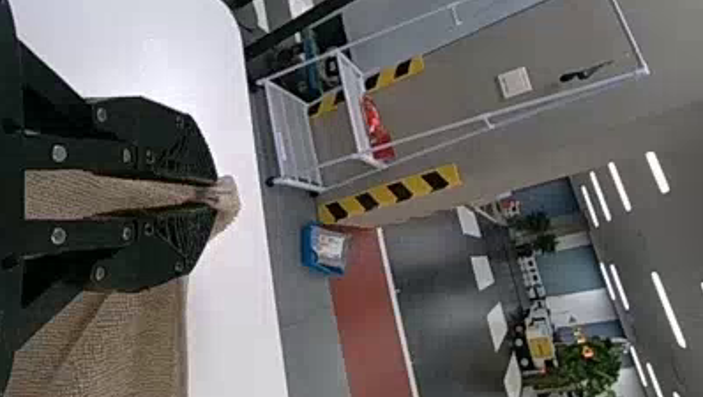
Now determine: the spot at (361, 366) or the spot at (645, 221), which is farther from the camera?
The more distant is the spot at (645, 221).
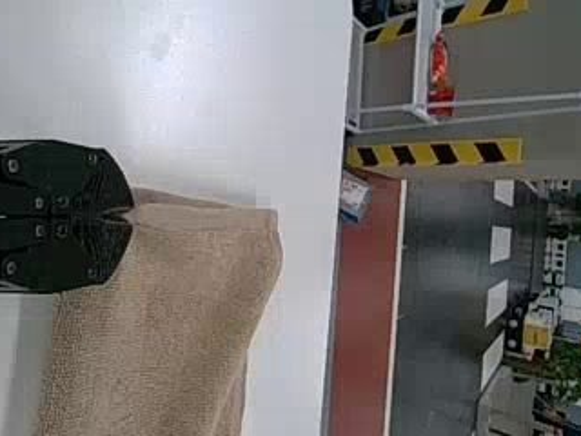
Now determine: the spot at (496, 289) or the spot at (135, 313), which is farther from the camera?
The more distant is the spot at (496, 289).
